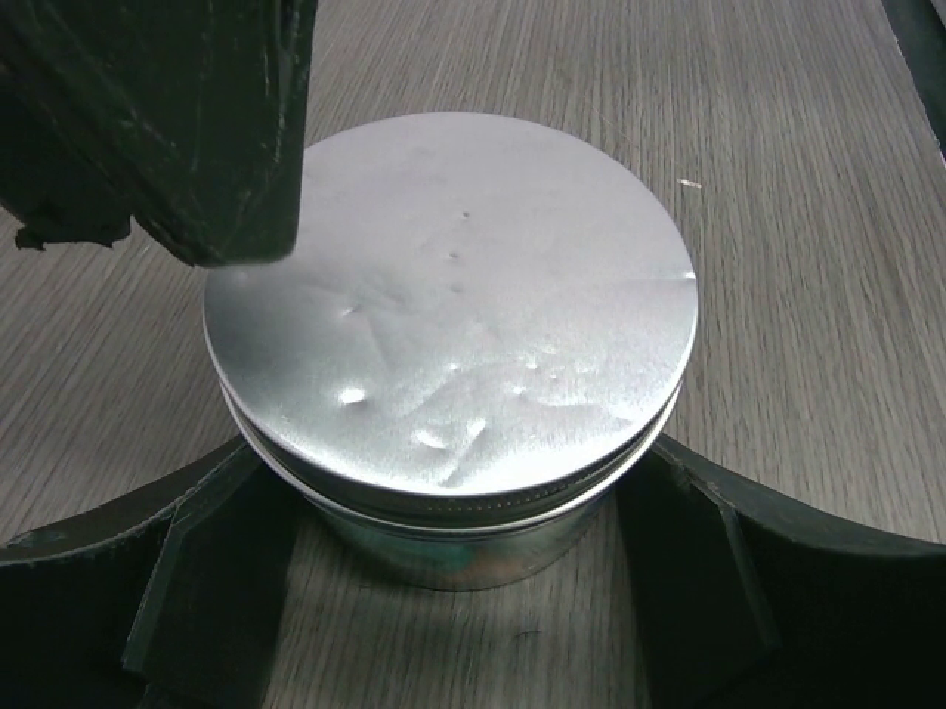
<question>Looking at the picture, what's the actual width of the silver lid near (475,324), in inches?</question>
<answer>3.1</answer>
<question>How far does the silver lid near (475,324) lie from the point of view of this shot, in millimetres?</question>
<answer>90</answer>
